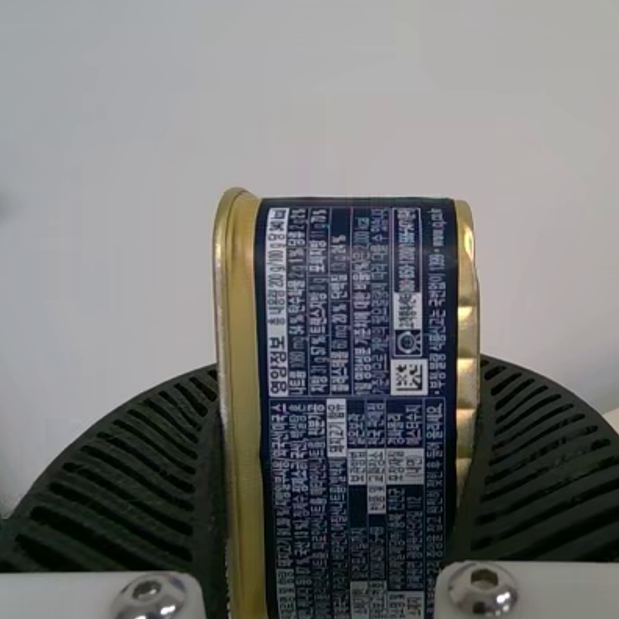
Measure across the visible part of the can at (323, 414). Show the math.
Real size ≈ 4.5 cm
Endpoints: (221, 417), (475, 410)
Apparent size = √((475 − 221)² + (417 − 410)²) = 254 px
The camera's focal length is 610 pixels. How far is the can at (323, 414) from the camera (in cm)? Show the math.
Depth = focal length × real size ÷ apparent size = 610 × 4.5 ÷ 254 = 10.8 cm
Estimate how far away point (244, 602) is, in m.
0.11
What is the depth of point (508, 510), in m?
0.09
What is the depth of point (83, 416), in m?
0.48
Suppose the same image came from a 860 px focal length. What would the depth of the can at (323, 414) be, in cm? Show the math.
Depth = focal length × real size ÷ apparent size = 860 × 4.5 ÷ 254 = 15.2 cm
